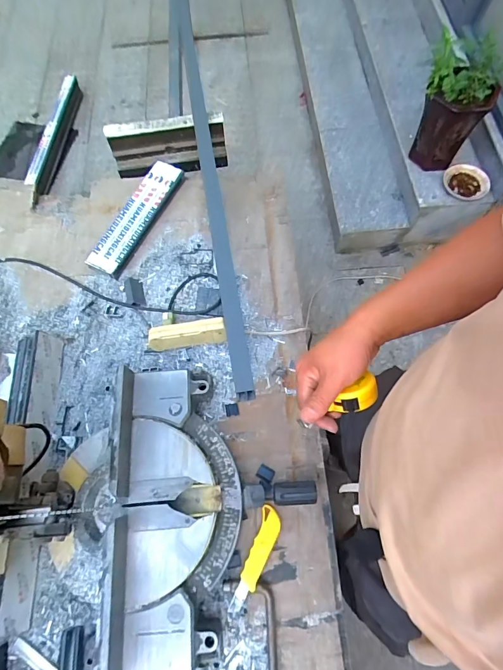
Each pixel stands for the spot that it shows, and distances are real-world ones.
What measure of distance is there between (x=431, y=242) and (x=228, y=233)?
1226 millimetres

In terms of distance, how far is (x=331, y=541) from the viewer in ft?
2.28

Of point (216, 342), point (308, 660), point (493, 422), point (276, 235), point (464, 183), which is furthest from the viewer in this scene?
point (464, 183)

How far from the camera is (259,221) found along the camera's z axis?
97.8cm

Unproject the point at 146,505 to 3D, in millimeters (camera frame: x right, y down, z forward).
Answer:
(-181, 291, 663)

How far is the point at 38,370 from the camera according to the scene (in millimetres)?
782

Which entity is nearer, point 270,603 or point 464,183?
point 270,603

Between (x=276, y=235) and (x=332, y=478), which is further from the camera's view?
(x=332, y=478)

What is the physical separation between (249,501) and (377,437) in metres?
0.34

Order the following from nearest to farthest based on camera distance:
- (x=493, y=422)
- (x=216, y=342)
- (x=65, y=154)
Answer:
1. (x=493, y=422)
2. (x=216, y=342)
3. (x=65, y=154)

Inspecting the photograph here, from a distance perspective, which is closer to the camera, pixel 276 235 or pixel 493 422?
pixel 493 422

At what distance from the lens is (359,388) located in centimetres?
47.7

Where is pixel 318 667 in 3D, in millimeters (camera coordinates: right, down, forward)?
(109, 543, 632)

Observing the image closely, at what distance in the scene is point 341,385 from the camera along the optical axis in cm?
46.7

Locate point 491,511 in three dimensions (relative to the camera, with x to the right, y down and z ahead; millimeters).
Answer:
(158, 116, 255)

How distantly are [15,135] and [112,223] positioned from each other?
1.92m

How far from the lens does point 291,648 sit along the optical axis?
0.64 m

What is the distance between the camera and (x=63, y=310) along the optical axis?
2.933 ft

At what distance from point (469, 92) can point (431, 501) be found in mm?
1596

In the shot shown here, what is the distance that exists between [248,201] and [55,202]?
0.52 metres

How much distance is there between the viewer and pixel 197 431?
730mm

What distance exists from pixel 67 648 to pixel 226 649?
26.3 cm

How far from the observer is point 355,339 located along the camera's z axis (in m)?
0.47
